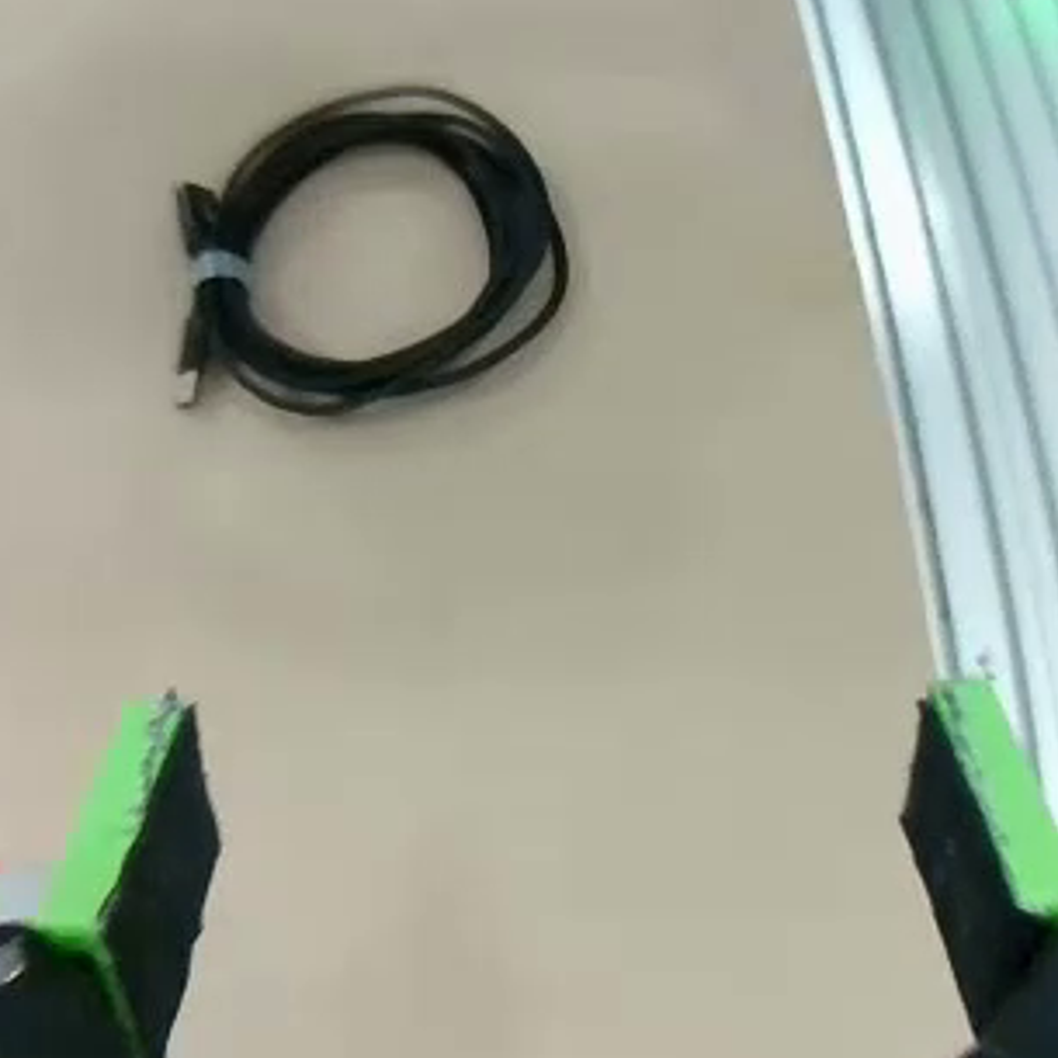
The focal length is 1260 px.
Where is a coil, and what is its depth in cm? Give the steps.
Position in the image: (362, 296)
Endpoints: (185, 251), (563, 251)
Size in pixels = 563 - 185 = 378 px
Physical size ≈ 14.3 cm
Distance from the camera = focal length × physical size / size in pixels = 1260 × 14.3 / 378 = 47.7 cm
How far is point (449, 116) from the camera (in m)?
0.474
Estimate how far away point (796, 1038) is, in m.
0.353
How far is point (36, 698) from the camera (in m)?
0.410
